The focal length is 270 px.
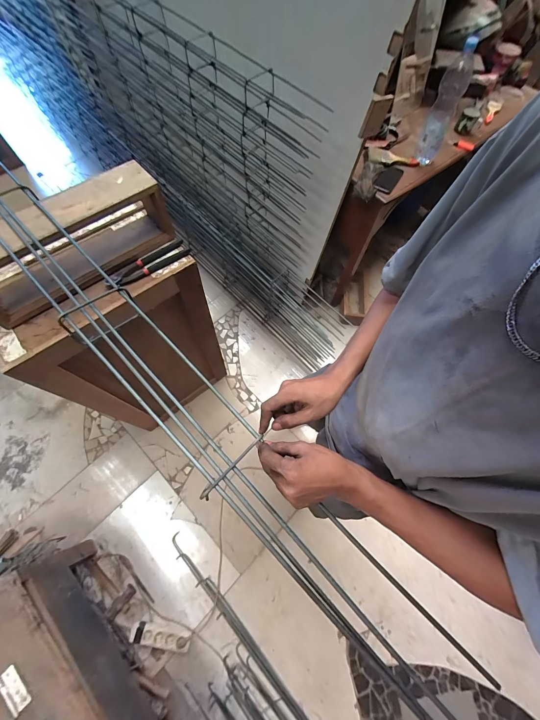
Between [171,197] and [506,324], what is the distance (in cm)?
192.2

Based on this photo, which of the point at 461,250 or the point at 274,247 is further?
the point at 274,247

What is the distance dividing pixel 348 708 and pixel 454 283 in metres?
1.654

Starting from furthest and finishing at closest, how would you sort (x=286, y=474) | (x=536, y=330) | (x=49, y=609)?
(x=49, y=609), (x=286, y=474), (x=536, y=330)

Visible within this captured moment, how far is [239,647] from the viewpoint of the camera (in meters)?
1.137

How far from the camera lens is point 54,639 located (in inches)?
31.83

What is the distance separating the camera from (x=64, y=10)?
4.826ft

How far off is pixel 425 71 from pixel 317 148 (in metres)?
0.918

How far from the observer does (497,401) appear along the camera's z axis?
21.5 cm

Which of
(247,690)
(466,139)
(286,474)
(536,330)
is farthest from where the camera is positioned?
(466,139)

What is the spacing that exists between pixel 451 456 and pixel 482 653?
5.685 ft

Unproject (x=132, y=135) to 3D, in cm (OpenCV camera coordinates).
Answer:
(-90.6, -147.8, 180.1)

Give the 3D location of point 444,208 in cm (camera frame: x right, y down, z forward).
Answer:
(21.1, -18.4, 33.2)

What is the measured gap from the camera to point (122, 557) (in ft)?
4.026

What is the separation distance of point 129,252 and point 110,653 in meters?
1.273

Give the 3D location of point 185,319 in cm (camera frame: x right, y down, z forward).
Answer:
(-28.0, -13.5, 91.2)

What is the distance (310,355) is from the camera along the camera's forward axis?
1.500 meters

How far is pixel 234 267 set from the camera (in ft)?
5.122

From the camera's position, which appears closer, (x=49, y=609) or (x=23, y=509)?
(x=49, y=609)

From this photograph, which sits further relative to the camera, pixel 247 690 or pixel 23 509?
pixel 23 509

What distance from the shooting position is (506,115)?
1.355 metres

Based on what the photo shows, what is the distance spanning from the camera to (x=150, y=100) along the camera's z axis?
1.410 metres

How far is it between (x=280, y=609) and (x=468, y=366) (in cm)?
144.1
